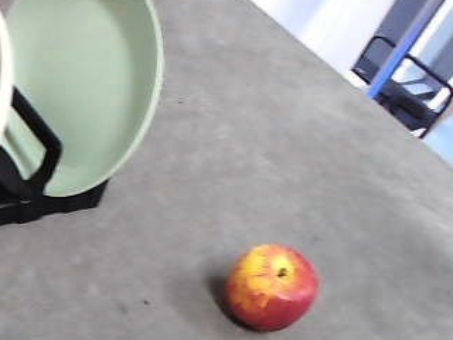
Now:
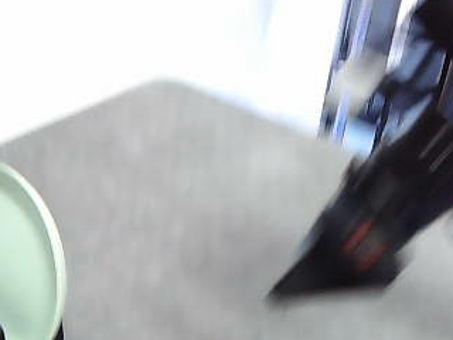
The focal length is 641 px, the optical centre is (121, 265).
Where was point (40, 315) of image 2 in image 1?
[101, 152]
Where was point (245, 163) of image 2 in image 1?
[295, 95]
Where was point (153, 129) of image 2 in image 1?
[212, 31]
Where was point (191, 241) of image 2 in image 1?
[236, 145]
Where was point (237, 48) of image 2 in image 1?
out of view
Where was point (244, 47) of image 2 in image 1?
out of view
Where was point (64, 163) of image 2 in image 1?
hidden
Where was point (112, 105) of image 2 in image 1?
out of view
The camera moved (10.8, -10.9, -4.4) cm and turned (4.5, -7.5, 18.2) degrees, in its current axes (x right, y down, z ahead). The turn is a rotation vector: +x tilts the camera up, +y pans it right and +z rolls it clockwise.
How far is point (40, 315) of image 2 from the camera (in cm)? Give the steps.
Match in image 1: (101, 152)
Lens distortion: small
Without the rotation = (101, 152) rotated by (-4.5, 7.5, -18.2) degrees = (157, 201)
Disparity in x = 157 − 40 = 117 px
Pixels from centre = 157 − 121 = 36 px
Depth = (focal length × move right − pixels from centre × move ahead) ÷ disparity = (641 × 10.8 − 36 × (-4.4)) ÷ 117 = (6922.8 − (-158.4)) ÷ 117 = 7081.2 ÷ 117 = 60.5 cm
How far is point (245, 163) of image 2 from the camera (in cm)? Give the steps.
Match in image 1: (295, 95)
Lens distortion: small
Without the rotation = (295, 95) rotated by (-4.5, 7.5, -18.2) degrees = (326, 82)
Disparity in x = 326 − 245 = 81 px
Pixels from centre = 326 − 121 = 205 px
Depth = (focal length × move right − pixels from centre × move ahead) ÷ disparity = (641 × 10.8 − 205 × (-4.4)) ÷ 81 = (6922.8 − (-902)) ÷ 81 = 7824.8 ÷ 81 = 96.6 cm
